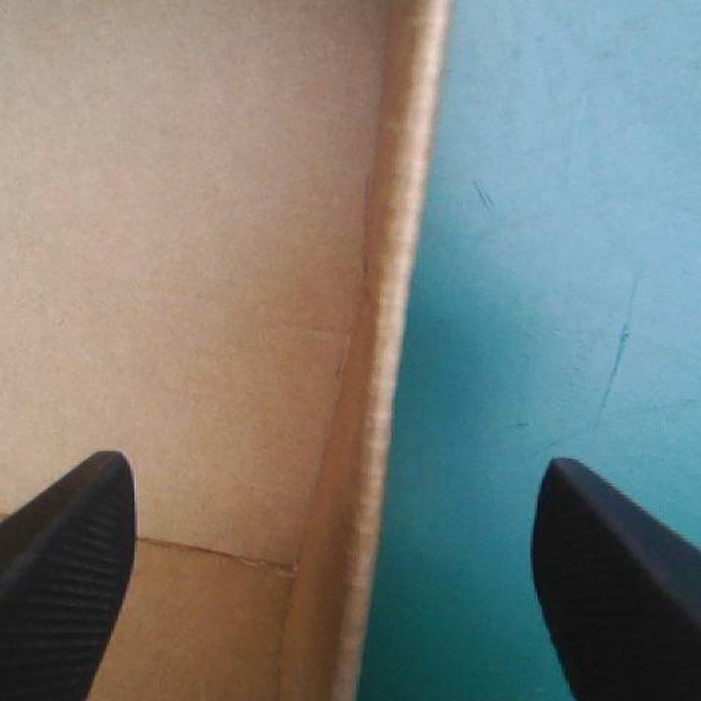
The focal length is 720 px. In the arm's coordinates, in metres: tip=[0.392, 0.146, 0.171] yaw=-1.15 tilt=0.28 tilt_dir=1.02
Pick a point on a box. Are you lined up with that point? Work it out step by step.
Box: pixel (142, 208)
Spot straight below the gripper: (377, 392)
Gap right in the picture ≈ -0.067 m
Gap up in the picture ≈ 0.051 m
Picture right, in the arm's axes = (cos(yaw), sin(yaw)) = (cos(-1.15), sin(-1.15)) = (0.408, -0.913)
Picture up, in the arm's axes = (-sin(yaw), cos(yaw)) = (0.913, 0.408)
Move = gap right × picture right + gap up × picture up = -0.067 × (0.408, -0.913) + 0.051 × (0.913, 0.408) = (0.019, 0.082) m
Goal = tip + move = (0.392, 0.146) + (0.019, 0.082) = (0.411, 0.228) m
Length of the move = √(0.019² + 0.082²) = 0.084 m
Lined up (within 0.02 m)? 0.084 ≥ 0.02, so no
